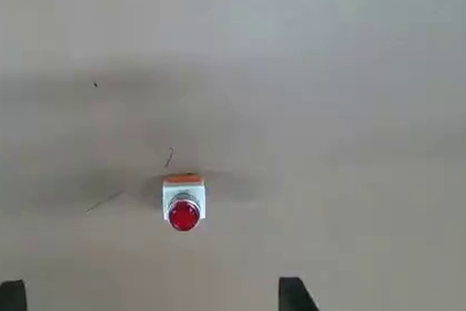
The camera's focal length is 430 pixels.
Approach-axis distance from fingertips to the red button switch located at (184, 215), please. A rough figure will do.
18 centimetres.
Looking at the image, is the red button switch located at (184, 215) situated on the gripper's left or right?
Should be right.
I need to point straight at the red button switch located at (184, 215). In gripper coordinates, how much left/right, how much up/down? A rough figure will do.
Move 1 centimetre right and 3 centimetres down.
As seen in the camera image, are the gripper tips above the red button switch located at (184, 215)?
No.
